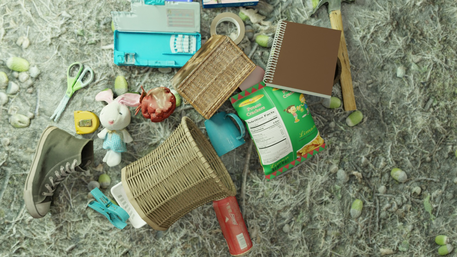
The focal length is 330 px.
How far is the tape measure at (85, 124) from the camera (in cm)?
86.8
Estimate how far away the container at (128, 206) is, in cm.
87.5
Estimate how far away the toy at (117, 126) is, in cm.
84.0
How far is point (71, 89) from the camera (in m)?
0.855
